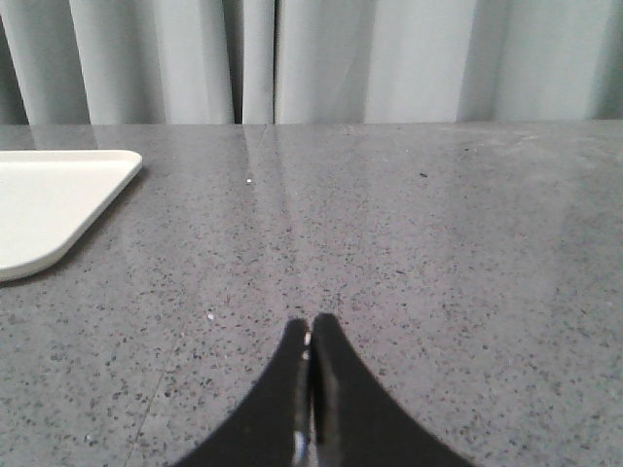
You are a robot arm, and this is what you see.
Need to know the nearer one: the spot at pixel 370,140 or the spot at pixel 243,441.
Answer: The spot at pixel 243,441.
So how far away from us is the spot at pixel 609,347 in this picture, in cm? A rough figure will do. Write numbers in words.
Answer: Twenty-three centimetres.
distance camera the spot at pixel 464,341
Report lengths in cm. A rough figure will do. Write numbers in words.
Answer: Twenty-four centimetres.
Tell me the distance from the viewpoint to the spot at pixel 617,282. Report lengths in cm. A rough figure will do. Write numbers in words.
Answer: Twenty-eight centimetres.
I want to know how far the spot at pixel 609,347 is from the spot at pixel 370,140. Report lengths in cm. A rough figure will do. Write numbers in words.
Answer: Thirty-six centimetres.
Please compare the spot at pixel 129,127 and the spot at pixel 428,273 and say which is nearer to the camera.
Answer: The spot at pixel 428,273.
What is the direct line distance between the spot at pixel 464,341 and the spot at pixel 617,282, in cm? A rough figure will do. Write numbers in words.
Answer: Twelve centimetres.
